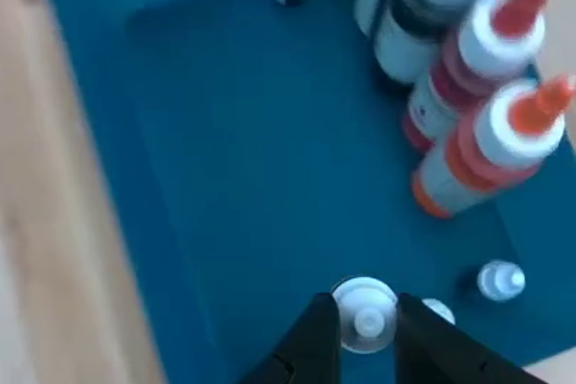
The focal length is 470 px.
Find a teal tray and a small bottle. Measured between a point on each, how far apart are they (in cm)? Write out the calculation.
Teal tray: at (259, 159), depth ≈ 25.7 cm
Small bottle: at (508, 134), depth ≈ 15.9 cm
Offset in the image plane ≈ 9.9 cm
Depth offset = 25.7 - 15.9 = 9.8 cm
Straight-line distance = sqrt(offset in the image plane^2 + depth offset^2) = sqrt(9.9^2 + 9.8^2) = 13.9 cm
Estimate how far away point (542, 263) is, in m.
0.25
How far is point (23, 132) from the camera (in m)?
0.26
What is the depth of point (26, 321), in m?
0.24
